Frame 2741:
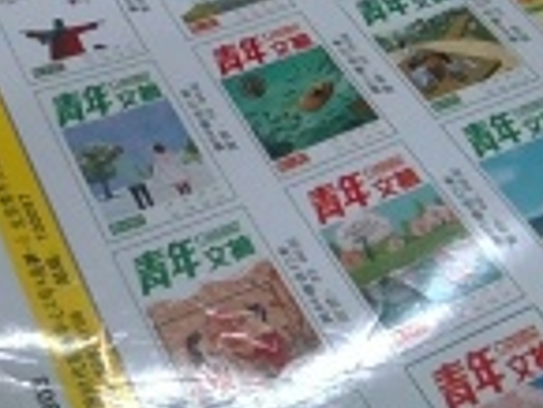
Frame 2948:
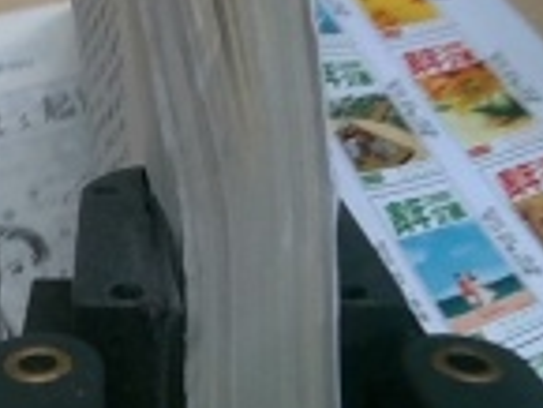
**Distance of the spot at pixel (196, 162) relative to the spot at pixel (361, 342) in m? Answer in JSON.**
{"estimate_m": 0.025}

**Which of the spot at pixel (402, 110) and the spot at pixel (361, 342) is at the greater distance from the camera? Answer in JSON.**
{"estimate": "spot at pixel (402, 110)"}

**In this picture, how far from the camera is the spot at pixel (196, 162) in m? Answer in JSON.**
{"estimate_m": 0.086}

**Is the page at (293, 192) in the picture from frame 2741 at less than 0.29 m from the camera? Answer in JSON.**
{"estimate": true}

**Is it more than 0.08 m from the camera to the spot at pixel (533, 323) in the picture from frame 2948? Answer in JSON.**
{"estimate": true}

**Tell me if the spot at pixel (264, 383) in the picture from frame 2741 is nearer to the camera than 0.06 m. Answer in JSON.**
{"estimate": false}

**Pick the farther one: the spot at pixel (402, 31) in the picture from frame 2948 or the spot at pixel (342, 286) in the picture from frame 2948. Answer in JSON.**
{"estimate": "spot at pixel (402, 31) in the picture from frame 2948"}

